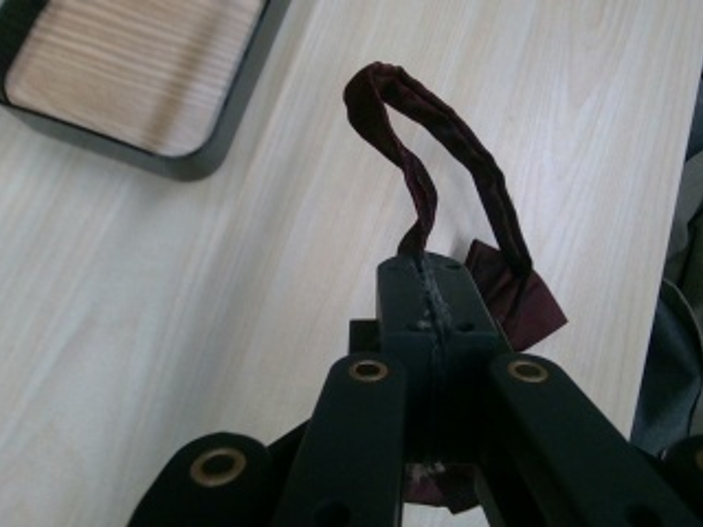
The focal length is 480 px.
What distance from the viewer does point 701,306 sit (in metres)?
0.30

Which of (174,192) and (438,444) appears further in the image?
(174,192)

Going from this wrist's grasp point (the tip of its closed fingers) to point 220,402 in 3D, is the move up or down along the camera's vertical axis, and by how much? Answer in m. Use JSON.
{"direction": "down", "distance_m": 0.053}

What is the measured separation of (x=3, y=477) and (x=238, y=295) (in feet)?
0.38

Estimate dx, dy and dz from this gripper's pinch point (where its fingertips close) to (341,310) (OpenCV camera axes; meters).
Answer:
(-0.020, 0.014, 0.109)

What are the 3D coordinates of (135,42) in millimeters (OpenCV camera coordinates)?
(-99, -101, 222)

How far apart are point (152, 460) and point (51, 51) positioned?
0.605 feet

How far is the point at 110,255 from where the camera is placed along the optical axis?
21.6 cm

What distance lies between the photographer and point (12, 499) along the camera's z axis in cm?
19.7

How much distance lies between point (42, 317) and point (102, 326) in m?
0.02

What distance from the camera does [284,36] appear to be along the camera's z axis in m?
0.24

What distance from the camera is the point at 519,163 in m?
0.24

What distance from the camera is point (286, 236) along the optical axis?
22.5 centimetres

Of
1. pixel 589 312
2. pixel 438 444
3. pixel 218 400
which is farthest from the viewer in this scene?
pixel 589 312

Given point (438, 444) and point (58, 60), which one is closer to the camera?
point (438, 444)

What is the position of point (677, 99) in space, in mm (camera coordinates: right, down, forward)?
(185, -93, 260)

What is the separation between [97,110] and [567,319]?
0.24 meters

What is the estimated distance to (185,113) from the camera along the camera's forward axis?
0.22 metres

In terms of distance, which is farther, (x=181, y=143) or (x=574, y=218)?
(x=574, y=218)

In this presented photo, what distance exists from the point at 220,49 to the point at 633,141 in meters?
0.22

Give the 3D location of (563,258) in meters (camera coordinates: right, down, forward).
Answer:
(0.108, -0.003, 0.237)

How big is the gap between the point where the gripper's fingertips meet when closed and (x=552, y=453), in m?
0.06

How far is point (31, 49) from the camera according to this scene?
0.22 metres

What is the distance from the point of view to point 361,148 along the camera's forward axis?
23.6 centimetres

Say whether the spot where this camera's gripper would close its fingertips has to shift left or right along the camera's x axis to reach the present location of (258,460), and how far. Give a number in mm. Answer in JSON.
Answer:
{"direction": "left", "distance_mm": 27}

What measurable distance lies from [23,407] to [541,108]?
0.28 m

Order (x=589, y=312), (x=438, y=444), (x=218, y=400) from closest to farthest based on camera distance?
1. (x=438, y=444)
2. (x=218, y=400)
3. (x=589, y=312)
